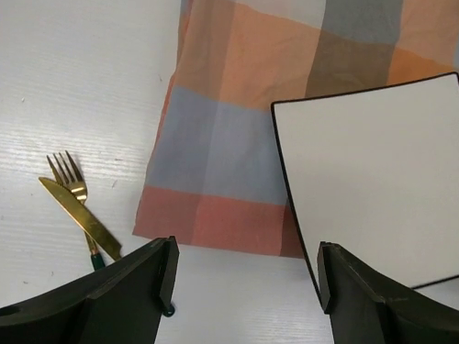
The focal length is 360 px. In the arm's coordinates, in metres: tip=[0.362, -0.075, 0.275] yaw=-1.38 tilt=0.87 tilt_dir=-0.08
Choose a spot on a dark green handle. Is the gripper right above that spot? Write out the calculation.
Dark green handle: pixel (95, 259)
Where the gripper would land: (186, 210)
Gap right in the picture ≈ -0.092 m
Gap up in the picture ≈ -0.050 m
Picture right, in the arm's axes = (cos(yaw), sin(yaw)) = (cos(-1.38), sin(-1.38)) = (0.190, -0.982)
Picture up, in the arm's axes = (-sin(yaw), cos(yaw)) = (0.982, 0.190)
Move = gap right × picture right + gap up × picture up = -0.092 × (0.190, -0.982) + (-0.050) × (0.982, 0.190) = (-0.067, 0.081) m
New position = tip + move = (0.362, -0.075) + (-0.067, 0.081) = (0.295, 0.006) m
Length of the move = √((-0.067)² + 0.081²) = 0.105 m
Lined up (within 0.02 m)? 0.105 ≥ 0.02, so no
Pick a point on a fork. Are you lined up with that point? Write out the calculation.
Fork: pixel (72, 182)
Where the gripper would land: (186, 210)
Gap right in the picture ≈ -0.112 m
Gap up in the picture ≈ 0.030 m
Picture right, in the arm's axes = (cos(yaw), sin(yaw)) = (cos(-1.38), sin(-1.38)) = (0.190, -0.982)
Picture up, in the arm's axes = (-sin(yaw), cos(yaw)) = (0.982, 0.190)
Move = gap right × picture right + gap up × picture up = -0.112 × (0.190, -0.982) + 0.030 × (0.982, 0.190) = (0.008, 0.116) m
New position = tip + move = (0.362, -0.075) + (0.008, 0.116) = (0.370, 0.041) m
Length of the move = √(0.008² + 0.116²) = 0.116 m
Lined up (within 0.02 m)? 0.116 ≥ 0.02, so no
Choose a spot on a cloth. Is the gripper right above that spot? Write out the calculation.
Cloth: pixel (263, 44)
Where the gripper would land: (186, 210)
Gap right in the picture ≈ 0.080 m
Gap up in the picture ≈ 0.179 m
Picture right, in the arm's axes = (cos(yaw), sin(yaw)) = (cos(-1.38), sin(-1.38)) = (0.190, -0.982)
Picture up, in the arm's axes = (-sin(yaw), cos(yaw)) = (0.982, 0.190)
Move = gap right × picture right + gap up × picture up = 0.080 × (0.190, -0.982) + 0.179 × (0.982, 0.190) = (0.191, -0.045) m
New position = tip + move = (0.362, -0.075) + (0.191, -0.045) = (0.553, -0.120) m
Length of the move = √(0.191² + (-0.045)²) = 0.196 m
Lined up (within 0.02 m)? 0.196 ≥ 0.02, so no
